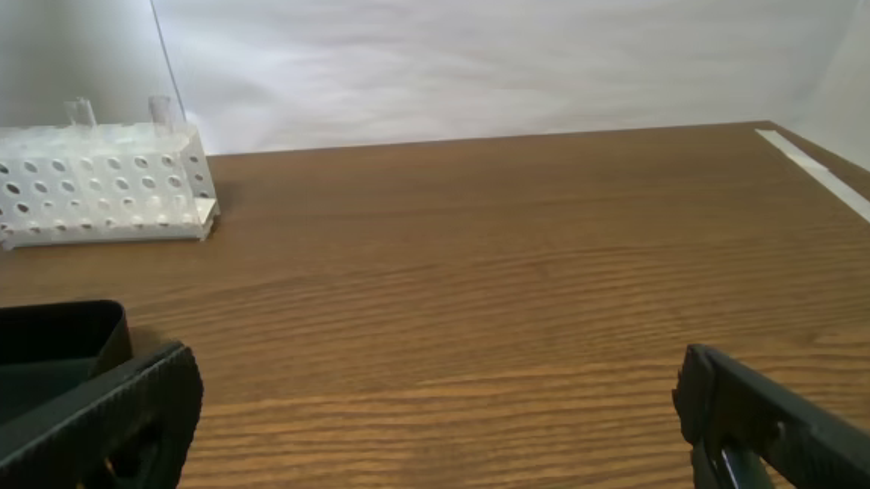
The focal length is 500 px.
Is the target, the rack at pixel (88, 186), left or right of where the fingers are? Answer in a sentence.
To center on the rack at pixel (88, 186), the arm must translate left.
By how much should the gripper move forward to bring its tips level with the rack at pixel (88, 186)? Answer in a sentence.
In the gripper's forward direction, the gap from the tips to the rack at pixel (88, 186) measures 30.6 centimetres.
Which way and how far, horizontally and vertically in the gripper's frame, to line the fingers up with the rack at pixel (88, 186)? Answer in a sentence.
The sideways and vertical offset from the gripper's axis to the rack at pixel (88, 186) is 30.4 centimetres left and 10.0 centimetres down.
